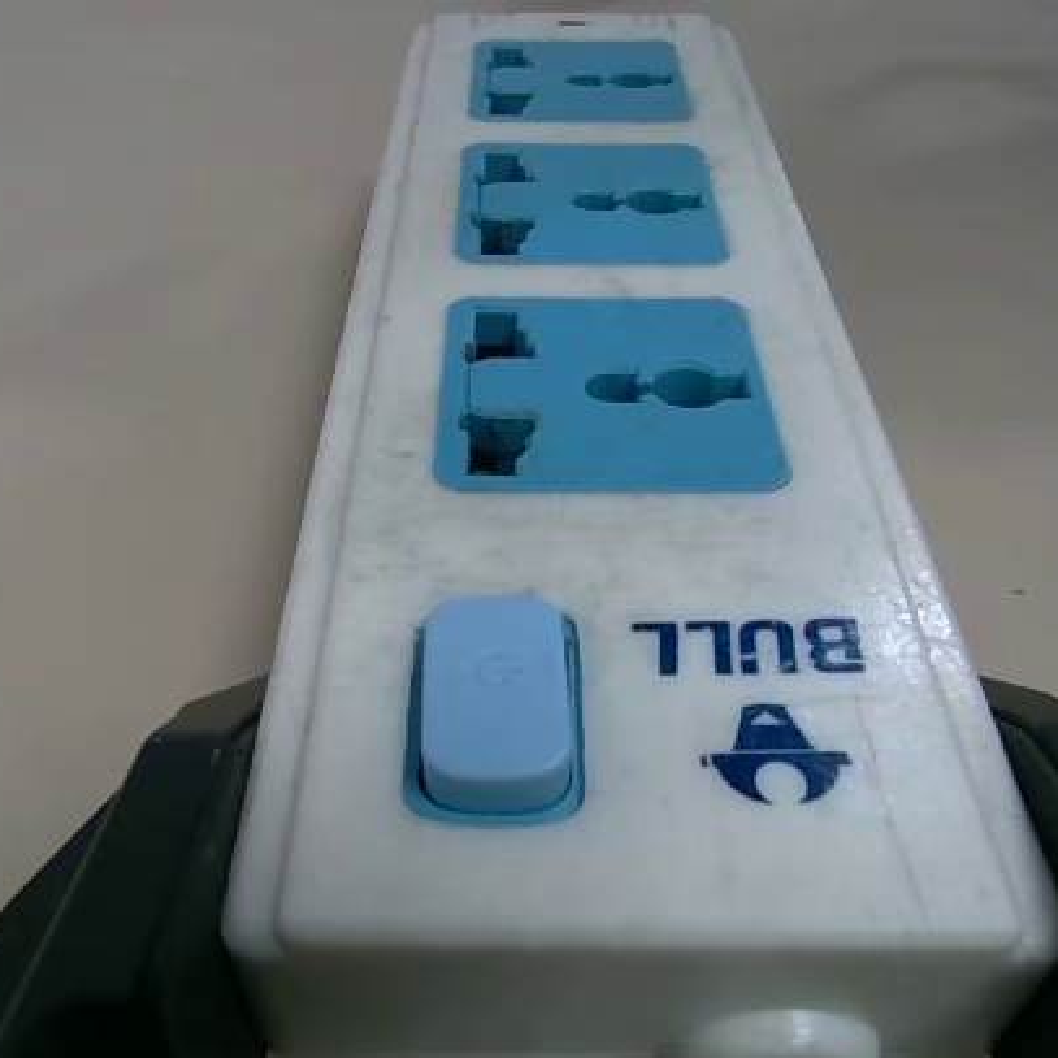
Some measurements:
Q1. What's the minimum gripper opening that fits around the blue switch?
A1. About 1.1cm across.

